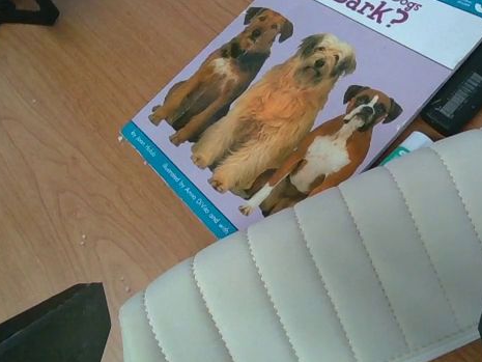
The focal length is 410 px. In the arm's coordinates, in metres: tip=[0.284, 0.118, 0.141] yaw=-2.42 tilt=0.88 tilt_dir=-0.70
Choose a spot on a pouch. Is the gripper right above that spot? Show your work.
Pouch: at (372, 270)
Spot straight below the gripper: (331, 325)
Error right in the image ~ 0.018 m
Error up in the image ~ 0.022 m
Image right, in the arm's axes = (cos(yaw), sin(yaw)) = (cos(-2.42), sin(-2.42)) = (-0.751, -0.661)
Image up, in the arm's axes = (-sin(yaw), cos(yaw)) = (0.661, -0.751)
Move = error right * image right + error up * image up = 0.018 * (-0.751, -0.661) + 0.022 * (0.661, -0.751) = (0.001, -0.028) m
Target = tip + move = (0.284, 0.118) + (0.001, -0.028) = (0.285, 0.090) m
Distance to move = sqrt(0.001**2 + (-0.028)**2) = 0.028 m
Lined up (within 0.02 m)? 0.028 >= 0.02, so no
